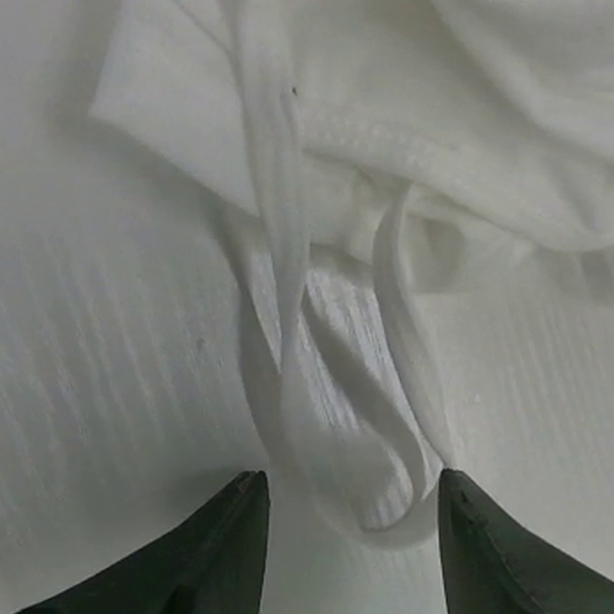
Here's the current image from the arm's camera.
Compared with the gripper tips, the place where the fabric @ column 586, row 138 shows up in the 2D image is higher.
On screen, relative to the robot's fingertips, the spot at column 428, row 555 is lower.
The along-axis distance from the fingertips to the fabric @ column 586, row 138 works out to 5.0 centimetres.
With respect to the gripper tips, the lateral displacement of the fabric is 4.8 centimetres to the right.
